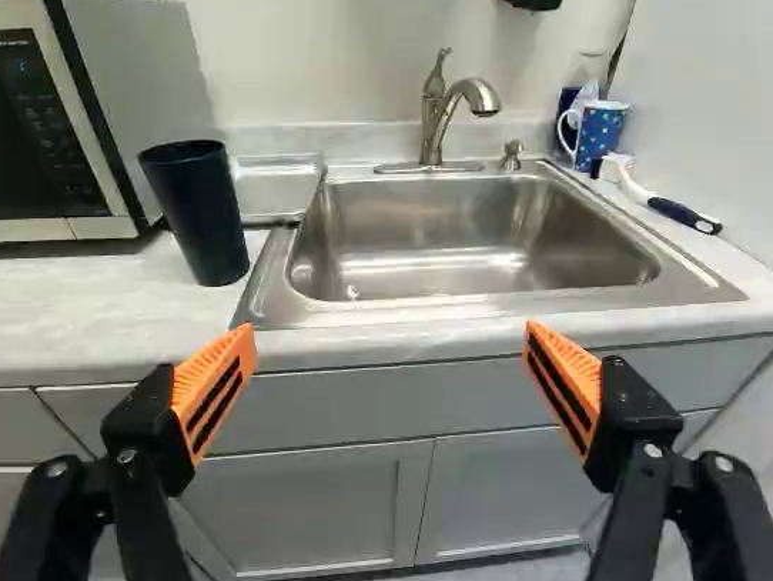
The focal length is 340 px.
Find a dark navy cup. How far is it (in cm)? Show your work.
Position in the image: (197, 213)
Endpoints: (176, 142), (237, 280)
Apparent size = √((237 - 176)² + (280 - 142)²) = 151 px
Actual size ≈ 18.2 cm
Distance from the camera = focal length · actual size / apparent size = 340 · 18.2 / 151 = 41.0 cm
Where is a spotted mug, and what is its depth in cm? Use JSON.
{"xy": [599, 133], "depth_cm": 72.0}
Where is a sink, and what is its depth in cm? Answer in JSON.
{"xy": [472, 240], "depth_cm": 82.7}
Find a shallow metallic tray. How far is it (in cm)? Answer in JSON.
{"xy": [277, 189], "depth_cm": 68.7}
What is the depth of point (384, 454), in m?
0.46
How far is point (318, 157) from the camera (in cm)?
80.7
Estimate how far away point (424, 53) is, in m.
0.76
